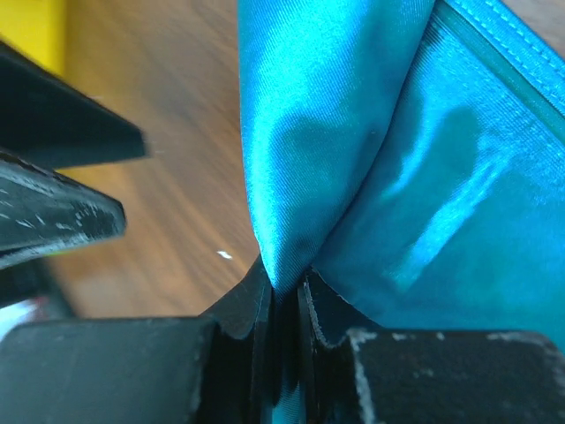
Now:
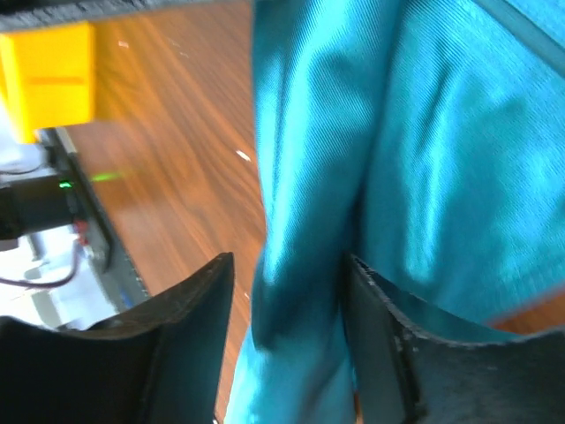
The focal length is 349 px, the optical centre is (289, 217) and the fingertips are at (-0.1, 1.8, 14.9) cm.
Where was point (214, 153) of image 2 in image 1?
[194, 249]
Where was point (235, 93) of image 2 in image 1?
[218, 200]
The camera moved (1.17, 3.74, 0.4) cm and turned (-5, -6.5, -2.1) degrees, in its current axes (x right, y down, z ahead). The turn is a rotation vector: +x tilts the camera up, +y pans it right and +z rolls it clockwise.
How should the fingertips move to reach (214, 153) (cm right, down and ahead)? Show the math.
Match in image 1: (194, 249)
Lens distortion: small
With the camera's turn undone = (194, 249) rotated by (5, 6.5, 2.1) degrees = (235, 215)
Shift in y = 215 - 153 = 62 px
Pixels from centre = 215 - 217 = -2 px
Depth = (focal length · move down - pixels from centre · move ahead) / shift = (349 · 3.74 - (-2) · 0.4) / 62 = (1305.26 - (-0.8)) / 62 = 1306.06 / 62 = 21.1 cm
Right of the camera = (x - centre x) · depth / focal length = (214 - 289) · 21.1 / 349 = -4.5 cm
Down from the camera = (y - centre y) · depth / focal length = (153 - 217) · 21.1 / 349 = -3.9 cm
From the fingertips = (right, down, depth) - fingertips = (-4.5, -3.9, 21.1) - (-0.1, 1.8, 14.9) = (-4.4, -5.7, 6.2) cm
Would closing now pinch that exact spot? no
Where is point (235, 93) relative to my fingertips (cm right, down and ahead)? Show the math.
Match in image 1: (218, 200)
Lens distortion: small
With the camera's turn undone = (218, 200) rotated by (5, 6.5, 2.1) degrees = (259, 168)
Shift in y = 168 - 93 = 75 px
Pixels from centre = 168 - 217 = -49 px
Depth = (focal length · move down - pixels from centre · move ahead) / shift = (349 · 3.74 - (-49) · 0.4) / 75 = (1305.26 - (-19.6)) / 75 = 1324.86 / 75 = 17.7 cm
Right of the camera = (x - centre x) · depth / focal length = (235 - 289) · 17.7 / 349 = -2.7 cm
Down from the camera = (y - centre y) · depth / focal length = (93 - 217) · 17.7 / 349 = -6.3 cm
From the fingertips = (right, down, depth) - fingertips = (-2.7, -6.3, 17.7) - (-0.1, 1.8, 14.9) = (-2.6, -8.1, 2.8) cm
Would closing now pinch that exact spot? no
